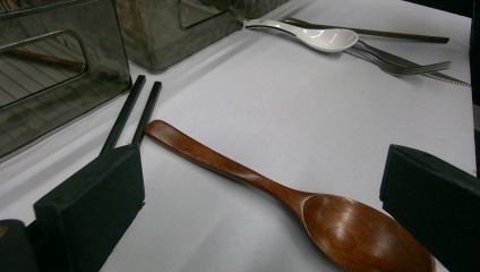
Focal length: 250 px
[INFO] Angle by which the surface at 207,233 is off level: 0 deg
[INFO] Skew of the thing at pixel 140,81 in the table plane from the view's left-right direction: 88 deg
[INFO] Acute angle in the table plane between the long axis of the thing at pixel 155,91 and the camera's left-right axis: 90 deg
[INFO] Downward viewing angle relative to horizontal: 47 deg
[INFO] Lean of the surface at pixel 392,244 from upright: 77 deg
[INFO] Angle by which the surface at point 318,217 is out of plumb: 76 deg
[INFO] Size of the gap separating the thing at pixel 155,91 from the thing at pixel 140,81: 0.009m
